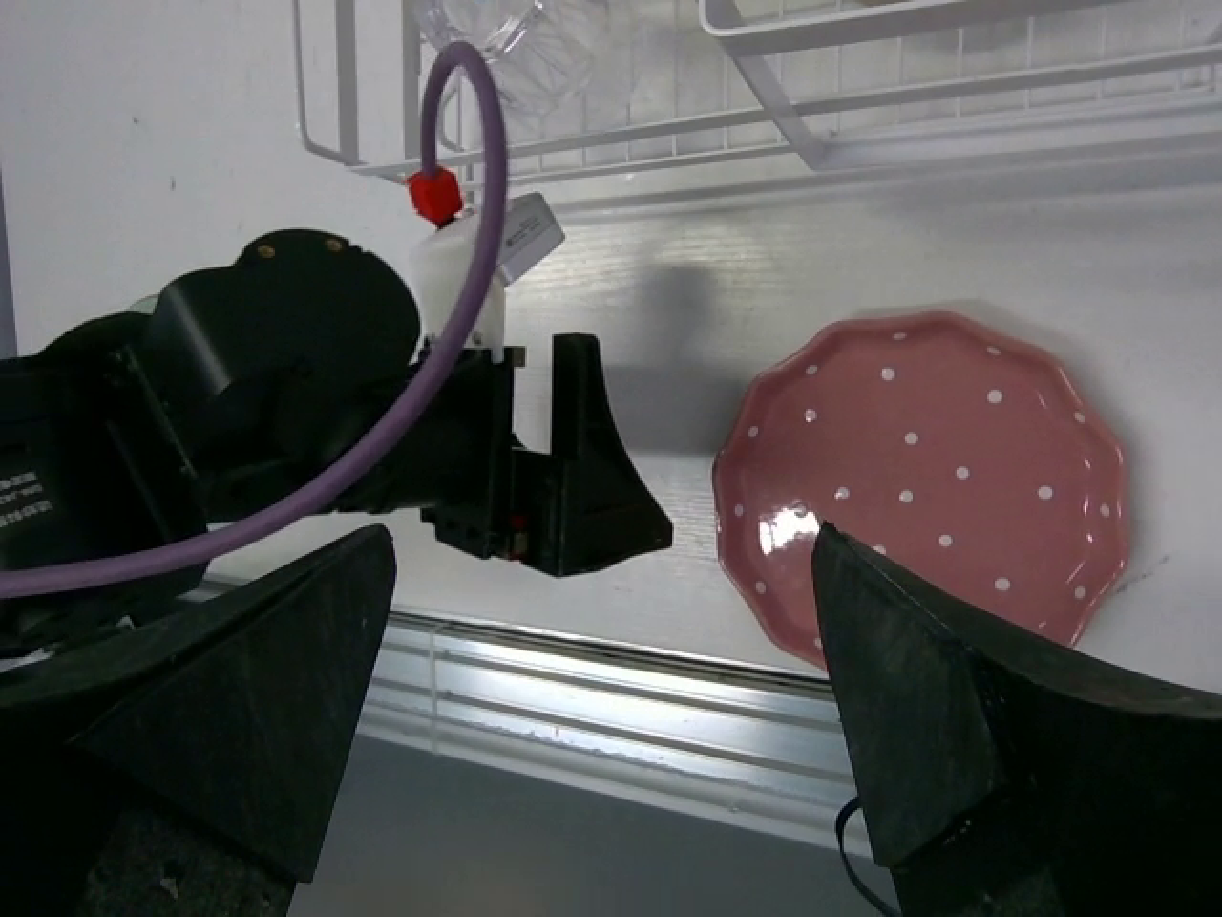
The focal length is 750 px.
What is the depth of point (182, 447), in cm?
21.7
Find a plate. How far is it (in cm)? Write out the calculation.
Position in the image: (927, 430)
Edge pixels: (716, 505), (1125, 467)
Size in pixels = √((1125 − 716)² + (505 − 467)²) = 411 px
Physical size ≈ 19.4 cm
Depth = focal length × physical size ÷ size in pixels = 750 × 19.4 ÷ 411 = 35.4 cm
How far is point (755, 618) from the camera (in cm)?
43.2
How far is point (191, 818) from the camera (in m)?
0.08
